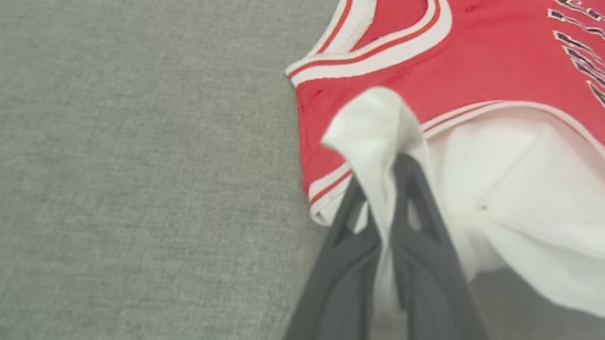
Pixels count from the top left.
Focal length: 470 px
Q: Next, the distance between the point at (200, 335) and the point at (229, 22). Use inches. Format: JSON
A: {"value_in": 6.7}
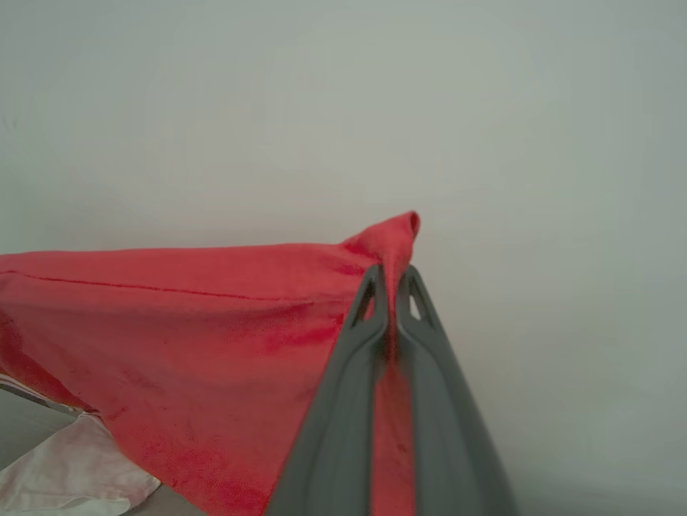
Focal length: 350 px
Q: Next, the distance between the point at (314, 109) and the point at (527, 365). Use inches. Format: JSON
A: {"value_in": 10.2}
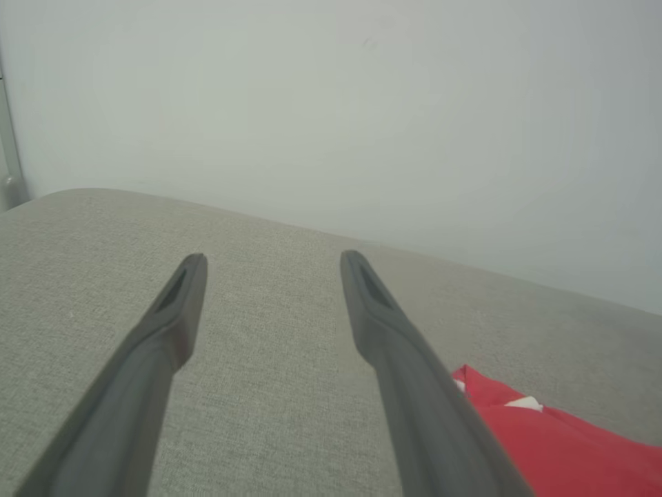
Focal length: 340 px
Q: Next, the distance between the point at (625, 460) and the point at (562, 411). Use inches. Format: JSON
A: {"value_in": 1.7}
